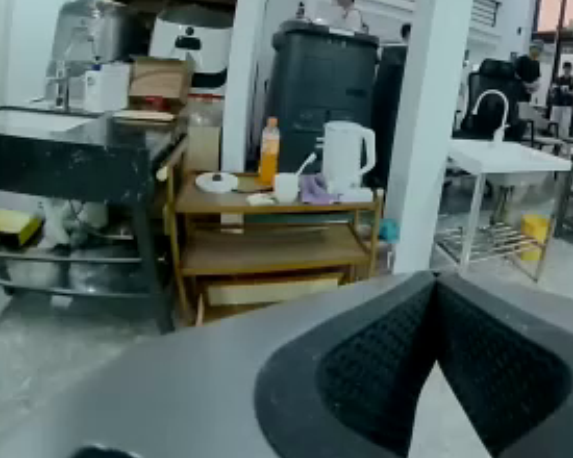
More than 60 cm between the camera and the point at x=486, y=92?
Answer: Yes
